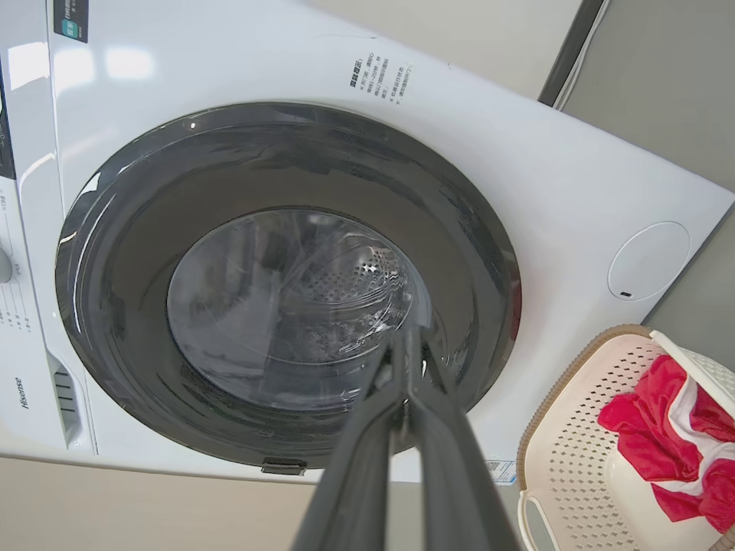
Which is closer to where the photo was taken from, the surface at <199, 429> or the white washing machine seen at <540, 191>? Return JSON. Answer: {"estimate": "white washing machine seen at <540, 191>"}
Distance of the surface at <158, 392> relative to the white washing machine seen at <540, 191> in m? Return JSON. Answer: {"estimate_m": 0.511}
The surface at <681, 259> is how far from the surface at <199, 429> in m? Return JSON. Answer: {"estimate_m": 0.671}
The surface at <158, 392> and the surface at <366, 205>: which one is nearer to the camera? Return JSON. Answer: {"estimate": "surface at <366, 205>"}
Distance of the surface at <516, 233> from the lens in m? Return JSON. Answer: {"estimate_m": 0.420}
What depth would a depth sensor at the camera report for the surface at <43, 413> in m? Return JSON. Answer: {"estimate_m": 0.557}
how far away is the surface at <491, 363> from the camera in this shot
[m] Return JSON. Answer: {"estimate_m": 0.486}
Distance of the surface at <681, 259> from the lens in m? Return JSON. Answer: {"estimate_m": 0.448}
